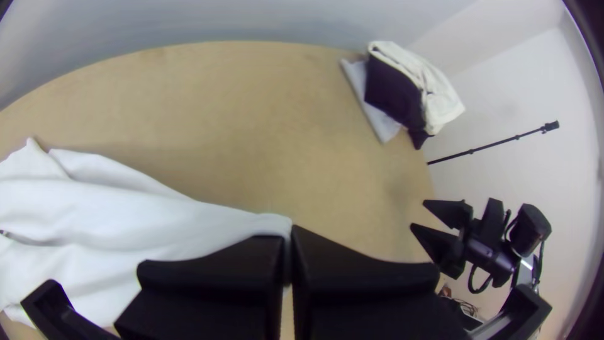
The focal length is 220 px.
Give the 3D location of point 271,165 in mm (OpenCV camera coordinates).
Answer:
(-23, -13, 319)

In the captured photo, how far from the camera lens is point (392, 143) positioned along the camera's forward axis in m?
0.47

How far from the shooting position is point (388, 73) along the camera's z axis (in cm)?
38.3

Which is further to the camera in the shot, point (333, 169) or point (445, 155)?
point (445, 155)

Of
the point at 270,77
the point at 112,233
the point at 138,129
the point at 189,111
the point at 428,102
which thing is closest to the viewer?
the point at 112,233

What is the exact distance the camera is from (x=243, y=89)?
324 millimetres

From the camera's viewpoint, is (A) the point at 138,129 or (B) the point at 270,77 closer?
(A) the point at 138,129

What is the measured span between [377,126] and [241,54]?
0.31 m

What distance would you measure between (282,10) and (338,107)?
0.936ft

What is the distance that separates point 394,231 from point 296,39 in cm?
57.2

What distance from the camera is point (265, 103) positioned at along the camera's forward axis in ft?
1.10

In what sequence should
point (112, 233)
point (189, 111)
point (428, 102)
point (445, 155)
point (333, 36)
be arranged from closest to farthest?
point (112, 233) < point (189, 111) < point (428, 102) < point (333, 36) < point (445, 155)

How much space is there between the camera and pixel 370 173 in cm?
41.3

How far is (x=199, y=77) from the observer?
29.3 cm

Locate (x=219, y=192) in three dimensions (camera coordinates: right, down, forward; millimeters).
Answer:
(-89, 25, 277)

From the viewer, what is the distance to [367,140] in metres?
0.43

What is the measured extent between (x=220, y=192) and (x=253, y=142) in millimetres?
89

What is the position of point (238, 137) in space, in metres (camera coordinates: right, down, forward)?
(-0.070, -0.053, 0.304)

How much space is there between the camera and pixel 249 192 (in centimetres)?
29.6

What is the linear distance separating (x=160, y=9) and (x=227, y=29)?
0.593ft

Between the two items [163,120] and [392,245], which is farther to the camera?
[392,245]

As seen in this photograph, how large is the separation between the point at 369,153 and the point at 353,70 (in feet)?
0.62

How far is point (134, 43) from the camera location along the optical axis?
325 mm
